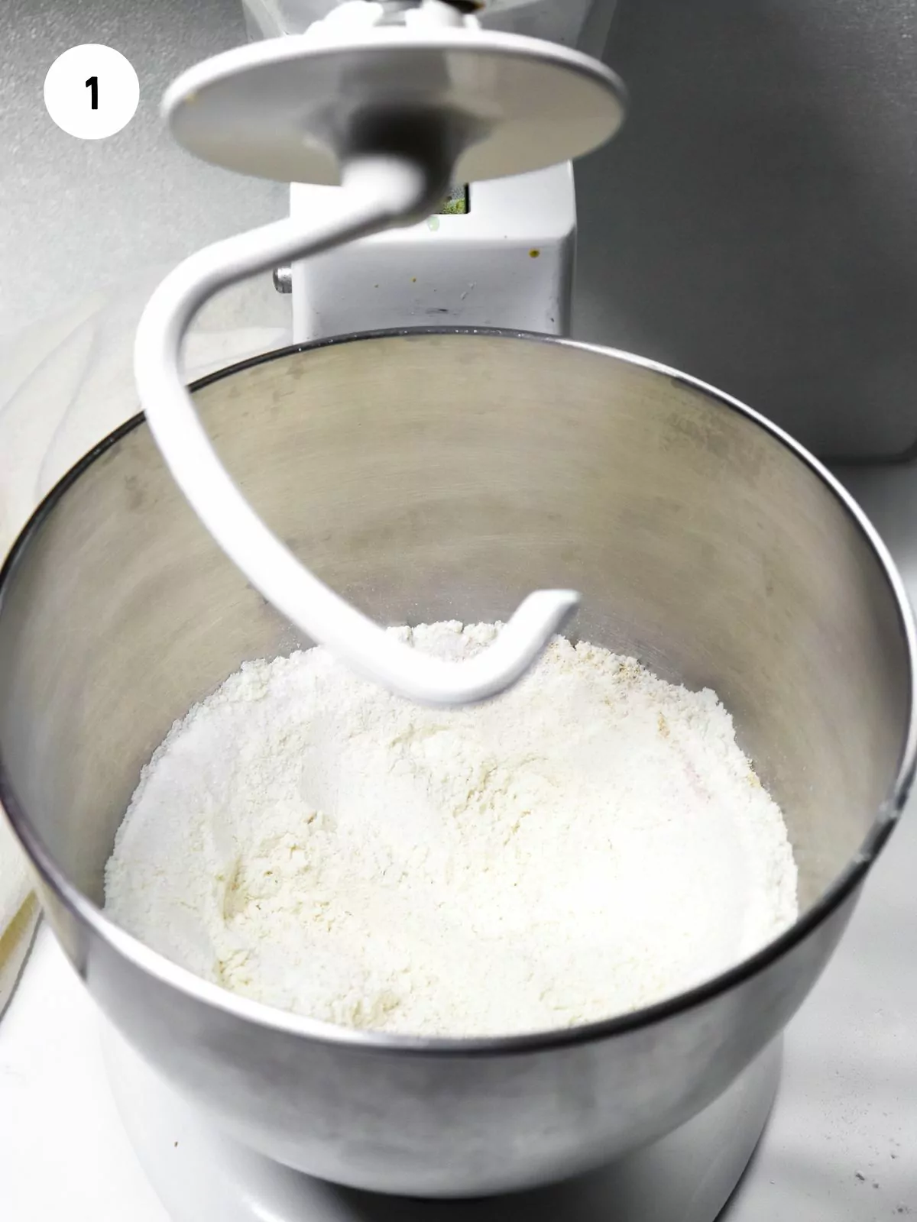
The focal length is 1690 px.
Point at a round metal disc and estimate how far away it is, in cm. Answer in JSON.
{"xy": [383, 81], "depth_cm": 33.7}
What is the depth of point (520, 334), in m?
0.477
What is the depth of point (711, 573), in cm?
50.7
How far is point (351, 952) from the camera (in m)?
0.456
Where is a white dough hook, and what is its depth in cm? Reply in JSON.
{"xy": [384, 183], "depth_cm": 35.5}
